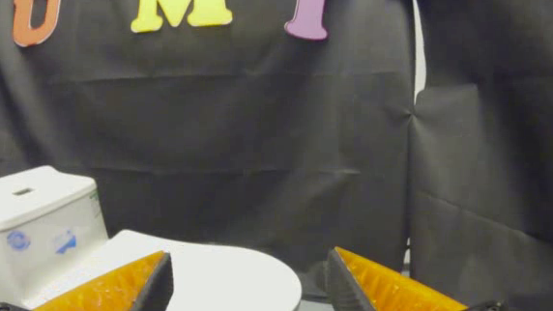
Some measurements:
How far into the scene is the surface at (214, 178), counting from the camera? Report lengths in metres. 1.147 metres.
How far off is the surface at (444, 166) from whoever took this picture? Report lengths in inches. 30.4 inches.
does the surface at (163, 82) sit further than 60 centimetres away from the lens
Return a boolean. True
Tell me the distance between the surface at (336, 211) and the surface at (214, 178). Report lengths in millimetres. 476 millimetres.
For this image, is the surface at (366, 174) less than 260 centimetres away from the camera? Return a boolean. True
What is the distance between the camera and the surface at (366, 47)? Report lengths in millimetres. 972 millimetres.
